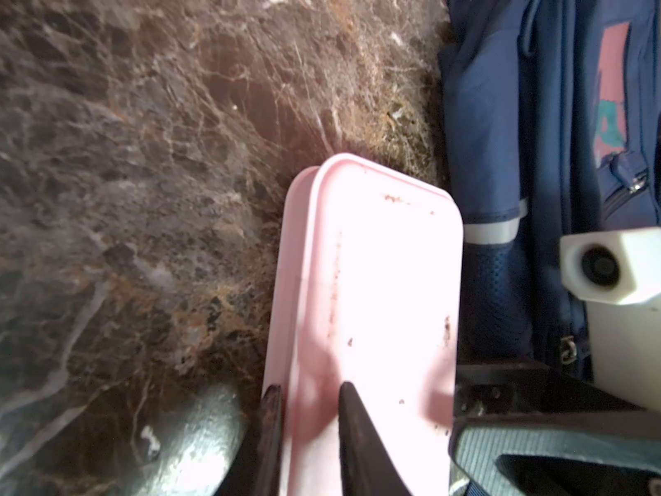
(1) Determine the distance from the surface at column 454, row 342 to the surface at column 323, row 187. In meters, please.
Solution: roughly 0.091 m
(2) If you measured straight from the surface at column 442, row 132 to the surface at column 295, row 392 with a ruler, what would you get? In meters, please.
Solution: The distance is about 0.159 m.
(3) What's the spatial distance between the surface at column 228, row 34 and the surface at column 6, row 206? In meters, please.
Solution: About 0.086 m.
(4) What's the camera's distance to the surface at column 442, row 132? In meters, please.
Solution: Somewhere near 0.173 m.
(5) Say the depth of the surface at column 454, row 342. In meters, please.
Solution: Around 0.133 m.
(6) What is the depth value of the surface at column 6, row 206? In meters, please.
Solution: Looks like 0.066 m.
